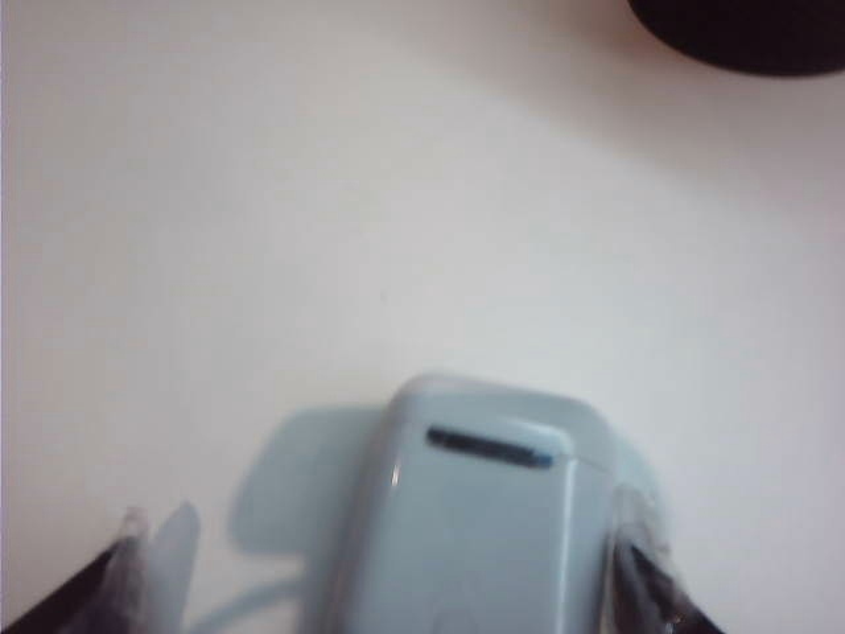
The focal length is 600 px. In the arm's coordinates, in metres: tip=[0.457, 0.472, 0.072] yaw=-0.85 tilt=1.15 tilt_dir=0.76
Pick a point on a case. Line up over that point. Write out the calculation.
Case: pixel (475, 528)
Where the gripper would land: (374, 549)
Error right in the picture ~ 0.016 m
Error up in the picture ~ 0.002 m
Picture right, in the arm's axes = (cos(yaw), sin(yaw)) = (cos(-0.85), sin(-0.85)) = (0.660, -0.751)
Picture up, in the arm's axes = (-sin(yaw), cos(yaw)) = (0.751, 0.660)
Move = error right * picture right + error up * picture up = 0.016 * (0.660, -0.751) + 0.002 * (0.751, 0.660) = (0.012, -0.011) m
Target = tip + move = (0.457, 0.472) + (0.012, -0.011) = (0.469, 0.461) m
Distance to move = sqrt(0.012**2 + (-0.011)**2) = 0.016 m
Lined up before the move (within 0.02 m)? 0.016 < 0.02, so yes
